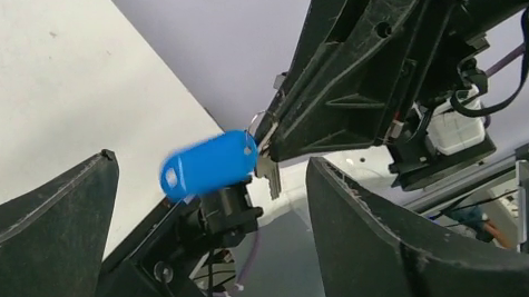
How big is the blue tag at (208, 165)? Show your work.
Real size ≈ 4.2 cm
Edges: (160, 185), (256, 147)
Size in pixels = √((256 - 160)² + (185 - 147)²) = 103 px
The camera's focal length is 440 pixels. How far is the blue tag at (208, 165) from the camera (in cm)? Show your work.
Distance from the camera = focal length × real size / size in pixels = 440 × 4.2 / 103 = 17.9 cm
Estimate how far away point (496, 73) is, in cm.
66.4
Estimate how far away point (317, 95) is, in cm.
19.6
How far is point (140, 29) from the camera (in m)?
0.907
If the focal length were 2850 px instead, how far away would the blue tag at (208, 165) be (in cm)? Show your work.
Distance from the camera = focal length × real size / size in pixels = 2850 × 4.2 / 103 = 116.2 cm
